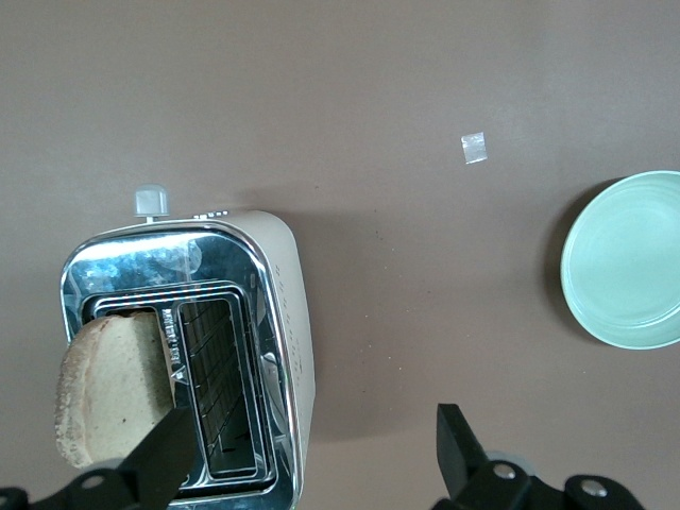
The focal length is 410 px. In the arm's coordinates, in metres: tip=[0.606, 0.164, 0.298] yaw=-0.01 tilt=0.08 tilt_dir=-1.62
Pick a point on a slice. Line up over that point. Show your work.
Slice: pixel (114, 393)
Going straight down, the gripper lands at: (335, 269)
Offset right in the picture ≈ -0.139 m
Offset up in the picture ≈ -0.037 m
Picture right, in the arm's axes = (cos(yaw), sin(yaw)) = (cos(-0.01), sin(-0.01)) = (1.000, -0.010)
Picture up, in the arm's axes = (-sin(yaw), cos(yaw)) = (0.010, 1.000)
Move = offset right × picture right + offset up × picture up = -0.139 × (1.000, -0.010) + (-0.037) × (0.010, 1.000) = (-0.139, -0.036) m
Goal = tip + move = (0.606, 0.164) + (-0.139, -0.036) = (0.467, 0.128) m
Distance to move = √((-0.139)² + (-0.036)²) = 0.144 m
Already lined up (within 0.02 m)? 0.144 ≥ 0.02, so no
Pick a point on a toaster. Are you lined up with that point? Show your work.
Toaster: pixel (218, 275)
Going straight down, the gripper lands at: (335, 269)
Offset right in the picture ≈ -0.073 m
Offset up in the picture ≈ 0.033 m
Picture right, in the arm's axes = (cos(yaw), sin(yaw)) = (cos(-0.01), sin(-0.01)) = (1.000, -0.010)
Picture up, in the arm's axes = (-sin(yaw), cos(yaw)) = (0.010, 1.000)
Move = offset right × picture right + offset up × picture up = -0.073 × (1.000, -0.010) + 0.033 × (0.010, 1.000) = (-0.073, 0.034) m
Goal = tip + move = (0.606, 0.164) + (-0.073, 0.034) = (0.533, 0.198) m
Distance to move = √((-0.073)² + 0.034²) = 0.081 m
Lined up (within 0.02 m)? 0.081 ≥ 0.02, so no
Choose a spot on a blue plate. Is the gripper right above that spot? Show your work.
Blue plate: pixel (622, 247)
Going straight down, the gripper lands at: (335, 269)
Offset right in the picture ≈ 0.325 m
Offset up in the picture ≈ 0.018 m
Picture right, in the arm's axes = (cos(yaw), sin(yaw)) = (cos(-0.01), sin(-0.01)) = (1.000, -0.010)
Picture up, in the arm's axes = (-sin(yaw), cos(yaw)) = (0.010, 1.000)
Move = offset right × picture right + offset up × picture up = 0.325 × (1.000, -0.010) + 0.018 × (0.010, 1.000) = (0.325, 0.015) m
Goal = tip + move = (0.606, 0.164) + (0.325, 0.015) = (0.931, 0.179) m
Distance to move = √(0.325² + 0.015²) = 0.325 m
Lined up (within 0.02 m)? 0.325 ≥ 0.02, so no
